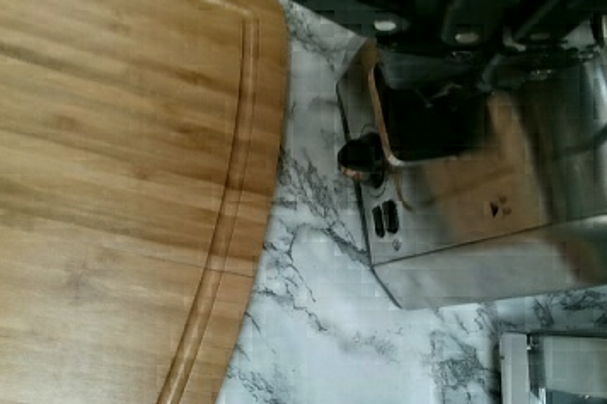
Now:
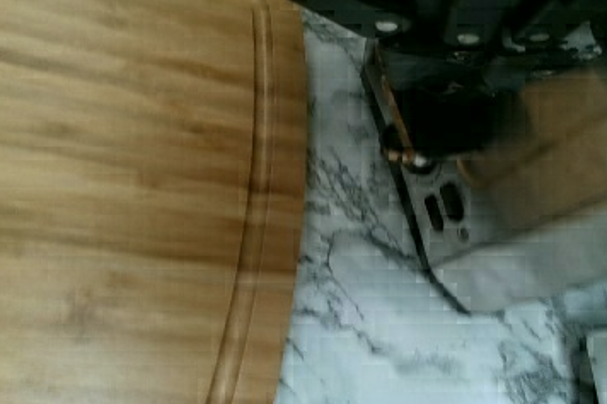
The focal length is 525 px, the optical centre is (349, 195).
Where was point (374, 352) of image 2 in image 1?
[321, 331]
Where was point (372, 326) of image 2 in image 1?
[322, 309]
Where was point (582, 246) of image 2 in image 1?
[474, 274]
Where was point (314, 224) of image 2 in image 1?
[281, 216]
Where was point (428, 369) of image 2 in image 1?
[366, 349]
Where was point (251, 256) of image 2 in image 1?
[221, 243]
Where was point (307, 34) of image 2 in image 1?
[294, 44]
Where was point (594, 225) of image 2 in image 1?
[480, 261]
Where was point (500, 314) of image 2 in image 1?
[435, 308]
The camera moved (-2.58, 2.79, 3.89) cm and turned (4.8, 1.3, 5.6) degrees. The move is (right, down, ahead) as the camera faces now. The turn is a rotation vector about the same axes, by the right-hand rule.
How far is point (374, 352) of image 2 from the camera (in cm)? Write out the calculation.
In image 1: (321, 331)
Lens distortion: small
Corrected for the turn = (321, 331) rotated by (-4.8, -1.3, -5.6) degrees = (324, 382)
Shift in x = 324 - 374 = -50 px
Pixels from centre = 324 - 349 = -25 px
Depth = (focal length · move right - pixels from centre · move ahead) / shift = (525 · (-2.58) - (-25) · 3.89) / (-50) = (-1354.5 - (-97.25)) / (-50) = -1257.25 / (-50) = 25.1 cm
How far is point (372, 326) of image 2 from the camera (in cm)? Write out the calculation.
In image 1: (322, 309)
Lens distortion: small
Corrected for the turn = (322, 309) rotated by (-4.8, -1.3, -5.6) degrees = (323, 359)
Shift in x = 323 - 372 = -49 px
Pixels from centre = 323 - 349 = -26 px
Depth = (focal length · move right - pixels from centre · move ahead) / shift = (525 · (-2.58) - (-26) · 3.89) / (-49) = (-1354.5 - (-101.14)) / (-49) = -1253.36 / (-49) = 25.6 cm
